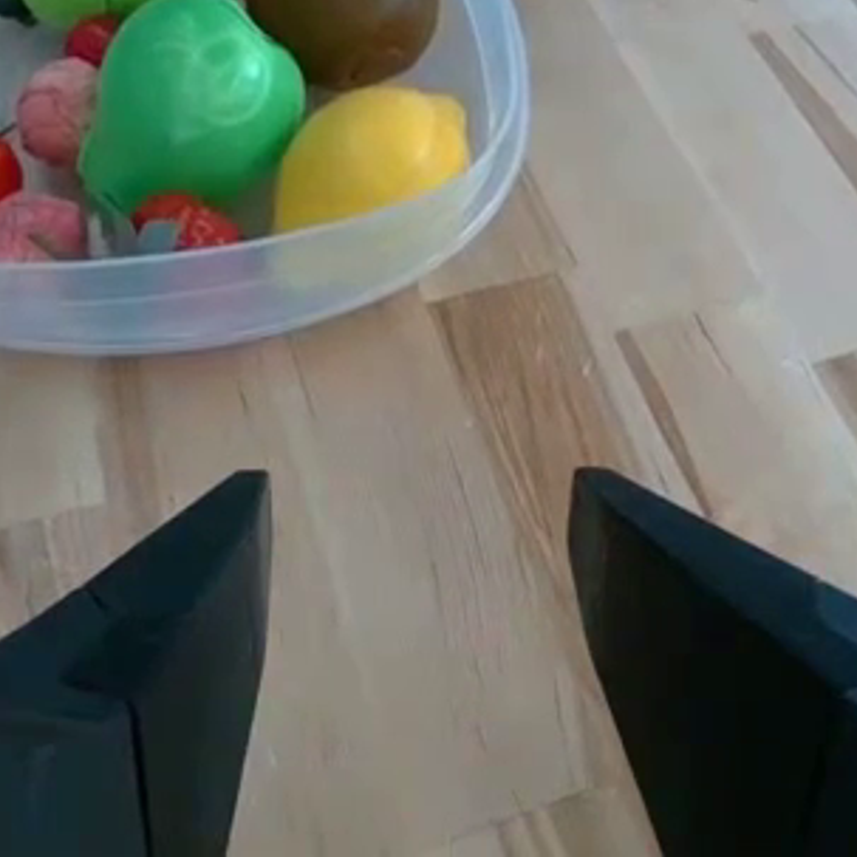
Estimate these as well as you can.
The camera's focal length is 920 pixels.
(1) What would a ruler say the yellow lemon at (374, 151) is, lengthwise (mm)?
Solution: ~44mm
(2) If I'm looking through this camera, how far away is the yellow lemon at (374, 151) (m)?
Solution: ~0.207m
